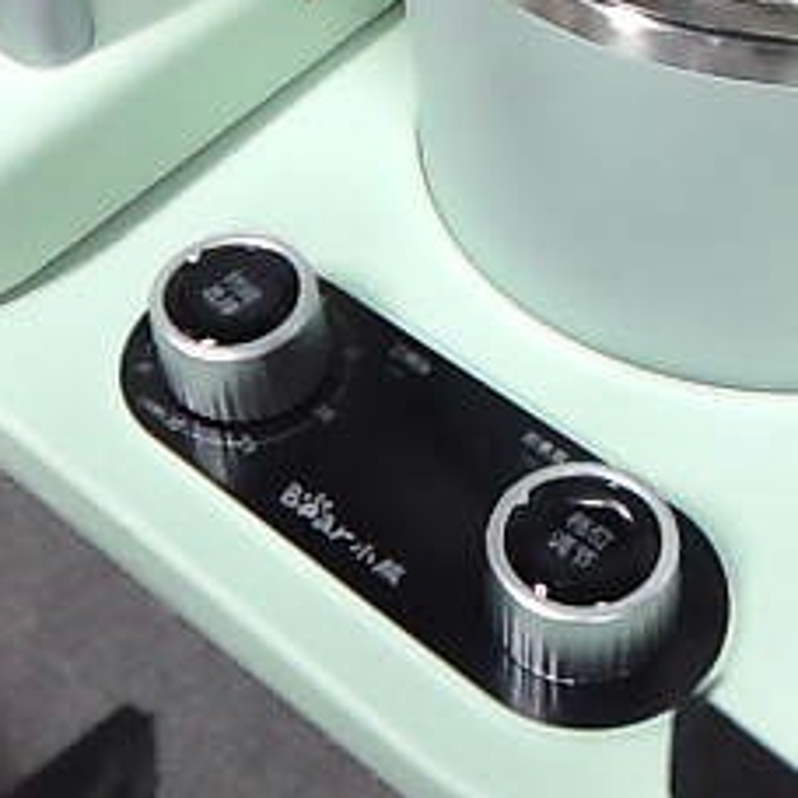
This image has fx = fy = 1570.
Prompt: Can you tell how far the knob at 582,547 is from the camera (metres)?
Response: The camera is 0.267m from the knob at 582,547.

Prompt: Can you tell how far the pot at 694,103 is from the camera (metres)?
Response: The camera is 0.253m from the pot at 694,103.

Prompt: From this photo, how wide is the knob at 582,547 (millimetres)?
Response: 31mm, roughly.

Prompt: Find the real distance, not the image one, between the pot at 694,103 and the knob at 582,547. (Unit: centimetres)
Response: About 7.6cm.

